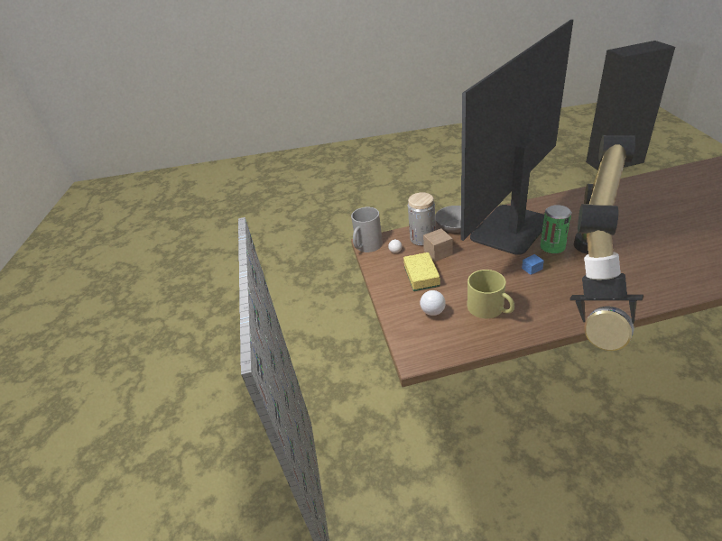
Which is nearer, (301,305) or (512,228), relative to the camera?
(512,228)

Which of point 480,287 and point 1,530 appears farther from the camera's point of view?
point 1,530

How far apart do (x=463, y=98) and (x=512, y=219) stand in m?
0.514

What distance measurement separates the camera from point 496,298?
44.17 inches

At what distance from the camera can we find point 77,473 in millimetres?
1979

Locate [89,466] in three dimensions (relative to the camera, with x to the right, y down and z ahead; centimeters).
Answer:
(-113.7, 82.3, 199.8)

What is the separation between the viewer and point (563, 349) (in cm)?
217.3

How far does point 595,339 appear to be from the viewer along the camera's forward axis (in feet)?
3.143

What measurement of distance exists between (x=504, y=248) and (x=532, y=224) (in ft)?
0.489

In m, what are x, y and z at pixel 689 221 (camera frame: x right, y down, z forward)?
(0.935, -0.140, 1.359)

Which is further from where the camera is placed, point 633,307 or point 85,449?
point 85,449

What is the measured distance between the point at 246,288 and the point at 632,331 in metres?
0.824

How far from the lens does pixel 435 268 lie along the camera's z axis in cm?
127.6

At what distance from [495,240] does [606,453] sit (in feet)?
3.307

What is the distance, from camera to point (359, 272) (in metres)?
2.789

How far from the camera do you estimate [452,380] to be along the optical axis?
2.112 metres

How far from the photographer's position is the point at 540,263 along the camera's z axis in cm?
125.7
